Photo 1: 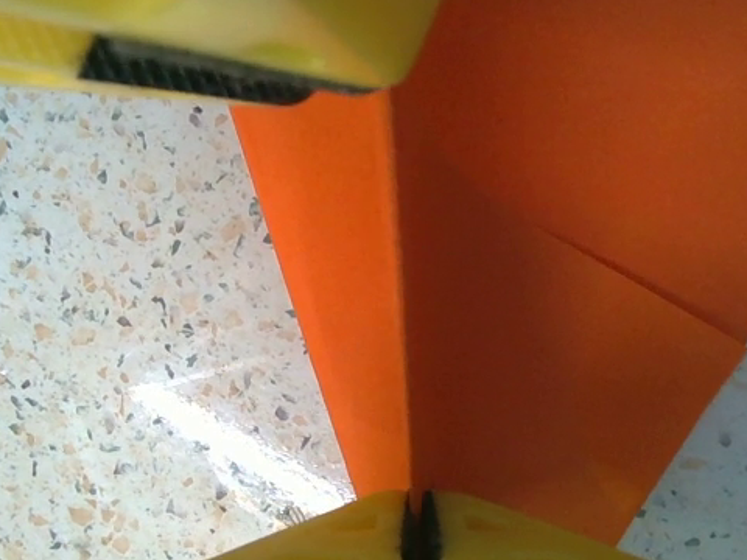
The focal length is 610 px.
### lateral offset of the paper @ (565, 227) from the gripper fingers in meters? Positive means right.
+0.024

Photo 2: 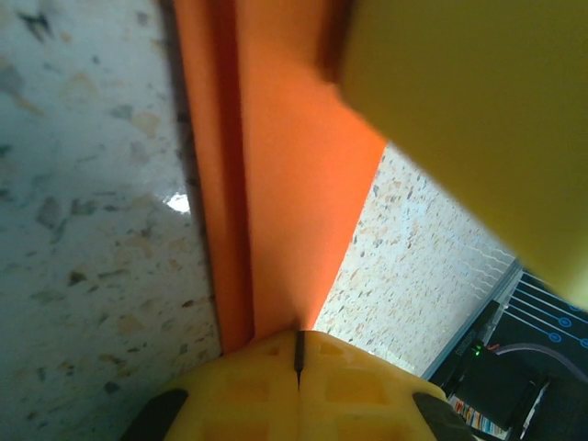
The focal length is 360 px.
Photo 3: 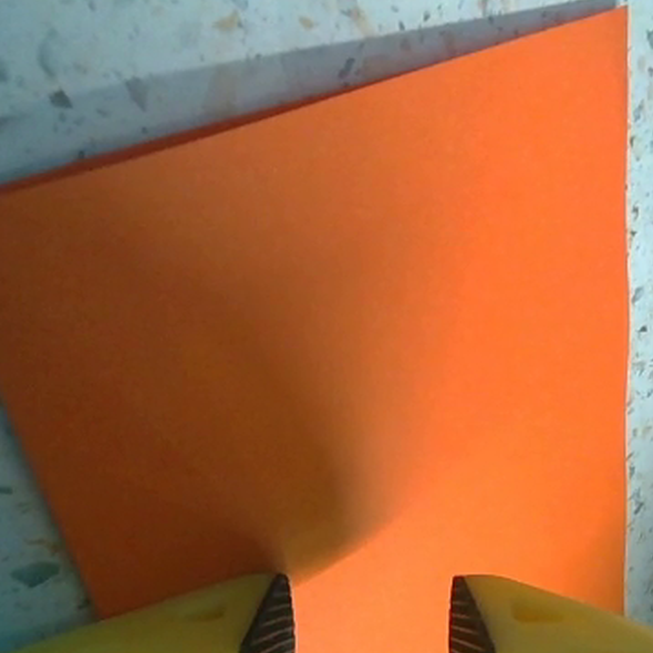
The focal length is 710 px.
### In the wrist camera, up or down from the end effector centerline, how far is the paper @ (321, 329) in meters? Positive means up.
+0.035

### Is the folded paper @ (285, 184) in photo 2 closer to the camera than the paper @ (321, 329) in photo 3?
Yes

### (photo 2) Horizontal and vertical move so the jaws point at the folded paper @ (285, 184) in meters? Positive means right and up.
(-0.003, +0.050)

